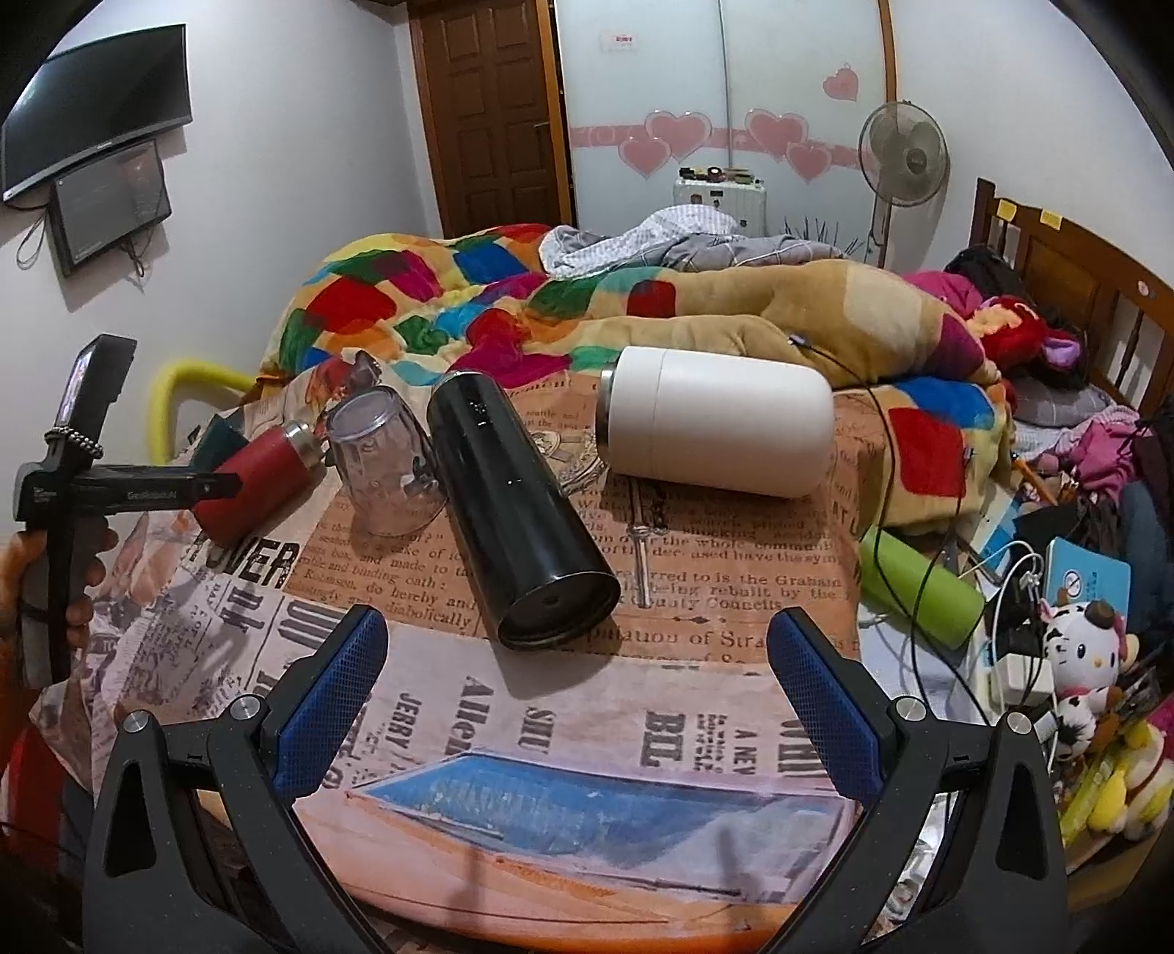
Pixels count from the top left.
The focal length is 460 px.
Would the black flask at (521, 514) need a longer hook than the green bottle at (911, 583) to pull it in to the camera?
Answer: no
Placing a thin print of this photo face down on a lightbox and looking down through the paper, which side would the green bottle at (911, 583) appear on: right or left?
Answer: left
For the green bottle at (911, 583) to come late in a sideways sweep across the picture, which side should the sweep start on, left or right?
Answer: left
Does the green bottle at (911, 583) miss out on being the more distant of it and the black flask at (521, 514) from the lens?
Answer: no
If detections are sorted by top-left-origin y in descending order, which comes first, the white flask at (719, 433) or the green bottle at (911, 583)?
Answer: the green bottle
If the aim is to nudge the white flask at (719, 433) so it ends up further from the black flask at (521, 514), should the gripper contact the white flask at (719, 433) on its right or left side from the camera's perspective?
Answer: left
